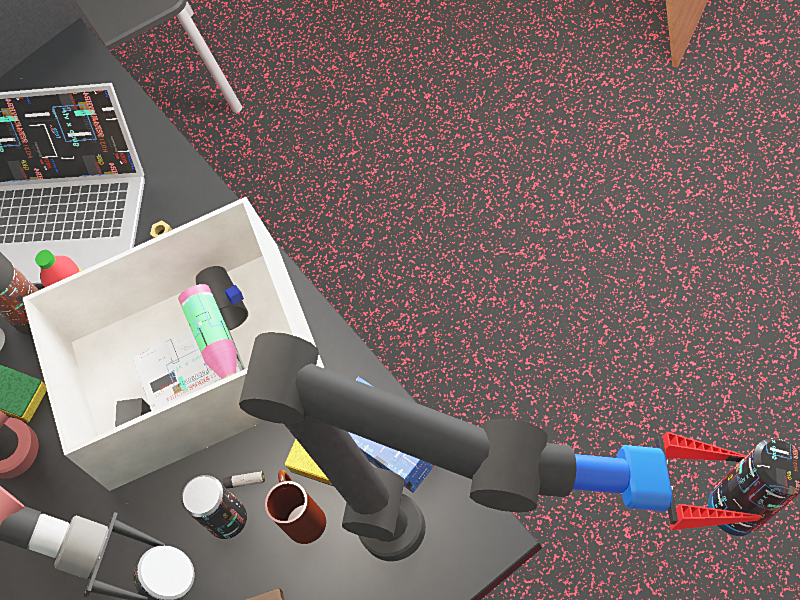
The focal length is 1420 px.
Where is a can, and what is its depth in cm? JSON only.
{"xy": [163, 574], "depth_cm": 207.0}
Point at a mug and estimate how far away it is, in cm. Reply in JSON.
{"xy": [290, 506], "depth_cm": 220.0}
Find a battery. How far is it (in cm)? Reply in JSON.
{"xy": [243, 480], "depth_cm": 224.4}
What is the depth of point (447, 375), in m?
3.294
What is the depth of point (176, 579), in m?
2.074
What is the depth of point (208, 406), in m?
2.195
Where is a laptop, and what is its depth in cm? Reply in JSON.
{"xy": [66, 177], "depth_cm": 259.1}
